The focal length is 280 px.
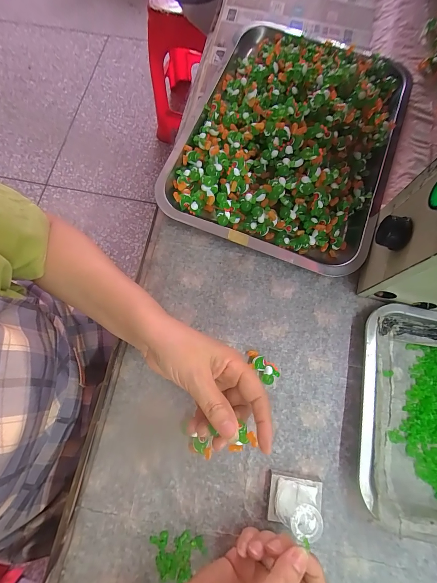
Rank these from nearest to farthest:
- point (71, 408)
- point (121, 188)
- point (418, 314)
point (418, 314)
point (71, 408)
point (121, 188)

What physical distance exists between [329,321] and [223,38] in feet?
1.587

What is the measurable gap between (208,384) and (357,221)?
0.279 m

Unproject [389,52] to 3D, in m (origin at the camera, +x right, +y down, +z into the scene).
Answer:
(0.259, -0.362, 0.421)

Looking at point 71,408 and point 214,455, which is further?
point 71,408

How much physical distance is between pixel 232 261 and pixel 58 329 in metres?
0.246

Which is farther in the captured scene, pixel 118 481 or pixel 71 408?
pixel 71 408

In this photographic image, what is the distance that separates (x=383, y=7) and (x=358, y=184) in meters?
0.367

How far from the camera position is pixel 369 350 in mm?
298

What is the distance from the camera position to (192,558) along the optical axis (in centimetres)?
25.9

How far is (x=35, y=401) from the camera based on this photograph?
0.250 m

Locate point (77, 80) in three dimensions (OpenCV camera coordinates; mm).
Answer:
(-733, -1099, 1449)

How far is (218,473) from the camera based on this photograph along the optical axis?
0.280m

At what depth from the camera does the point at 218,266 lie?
0.339 m

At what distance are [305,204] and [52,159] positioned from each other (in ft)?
4.532

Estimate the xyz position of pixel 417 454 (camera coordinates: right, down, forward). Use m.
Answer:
(0.201, 0.165, 0.281)

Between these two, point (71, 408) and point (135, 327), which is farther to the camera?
point (71, 408)

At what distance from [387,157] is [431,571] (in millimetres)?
445

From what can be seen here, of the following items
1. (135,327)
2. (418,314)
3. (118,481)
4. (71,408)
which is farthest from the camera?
(71,408)

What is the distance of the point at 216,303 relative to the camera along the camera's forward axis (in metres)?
0.328

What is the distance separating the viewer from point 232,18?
1.583 ft

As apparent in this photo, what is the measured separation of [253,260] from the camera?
1.125ft

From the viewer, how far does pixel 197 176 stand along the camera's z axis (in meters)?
0.347
